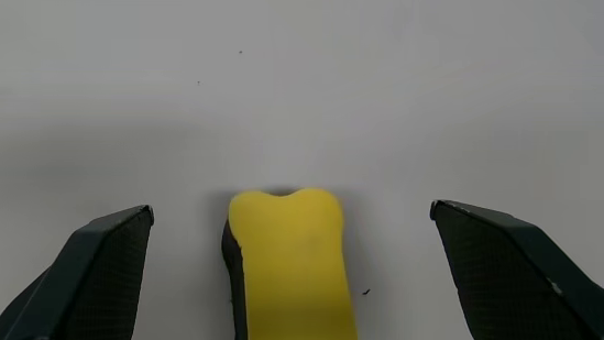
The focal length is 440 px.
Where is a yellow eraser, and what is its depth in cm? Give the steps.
Location: (303, 309)
Opposite edges: (235, 323), (354, 315)
Apparent span = sqrt((354 - 235)^2 + (323 - 315)^2) = 119 px
True span ≈ 3.5 cm
Distance = focal length * true span / apparent span = 440 * 3.5 / 119 = 12.9 cm
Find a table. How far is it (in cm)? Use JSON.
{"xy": [231, 51], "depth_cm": 18.5}
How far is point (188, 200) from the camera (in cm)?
15.3
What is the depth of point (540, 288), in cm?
6.7
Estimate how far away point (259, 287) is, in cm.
12.3
